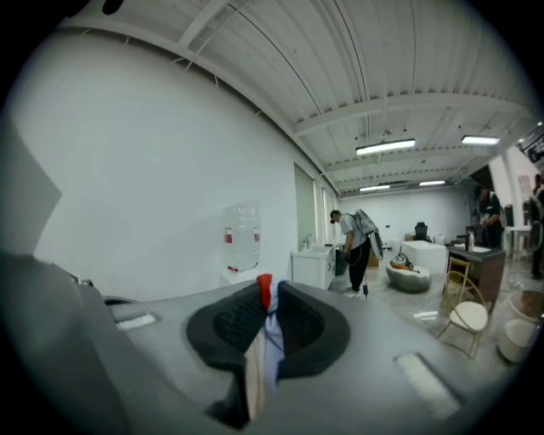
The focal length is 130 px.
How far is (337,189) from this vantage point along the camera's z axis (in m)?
4.336

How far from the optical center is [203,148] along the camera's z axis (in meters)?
0.906

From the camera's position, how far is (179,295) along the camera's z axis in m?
0.679

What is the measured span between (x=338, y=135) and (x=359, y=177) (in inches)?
94.27

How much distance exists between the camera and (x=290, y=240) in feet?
6.174

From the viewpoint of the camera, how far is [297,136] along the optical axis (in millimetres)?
1956

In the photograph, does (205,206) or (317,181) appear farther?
(317,181)

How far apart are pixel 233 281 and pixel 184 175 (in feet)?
2.616

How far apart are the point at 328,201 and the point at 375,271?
2563 mm

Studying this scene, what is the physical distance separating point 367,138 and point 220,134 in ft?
8.989

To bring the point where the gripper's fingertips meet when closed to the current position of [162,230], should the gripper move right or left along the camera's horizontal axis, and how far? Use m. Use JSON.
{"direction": "left", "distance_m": 0.689}

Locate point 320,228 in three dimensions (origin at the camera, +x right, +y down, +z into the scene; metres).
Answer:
(1.348, 0.354, 3.549)

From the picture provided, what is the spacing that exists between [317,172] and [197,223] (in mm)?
3332

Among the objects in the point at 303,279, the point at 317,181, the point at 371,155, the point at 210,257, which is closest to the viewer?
the point at 210,257

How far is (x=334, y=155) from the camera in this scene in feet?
9.233

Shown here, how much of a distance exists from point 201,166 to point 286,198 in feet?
4.076

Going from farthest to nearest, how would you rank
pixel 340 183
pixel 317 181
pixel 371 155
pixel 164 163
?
pixel 340 183 > pixel 317 181 > pixel 371 155 > pixel 164 163

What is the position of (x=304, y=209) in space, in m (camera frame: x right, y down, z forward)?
(0.711, -0.163, 2.828)

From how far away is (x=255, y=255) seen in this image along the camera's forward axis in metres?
0.848

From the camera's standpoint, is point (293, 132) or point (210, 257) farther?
point (293, 132)

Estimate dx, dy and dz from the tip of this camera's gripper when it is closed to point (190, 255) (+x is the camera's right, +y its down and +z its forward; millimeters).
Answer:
(-571, 219, 686)

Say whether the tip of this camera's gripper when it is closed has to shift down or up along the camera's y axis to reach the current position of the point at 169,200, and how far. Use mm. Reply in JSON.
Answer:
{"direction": "up", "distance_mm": 156}

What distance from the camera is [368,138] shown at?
2.038m

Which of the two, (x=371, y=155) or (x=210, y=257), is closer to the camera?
(x=210, y=257)

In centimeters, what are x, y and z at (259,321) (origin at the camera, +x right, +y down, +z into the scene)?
(-1.1, 8.8, 8.9)

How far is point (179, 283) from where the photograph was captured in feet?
2.290

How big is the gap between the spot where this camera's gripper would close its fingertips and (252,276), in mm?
768
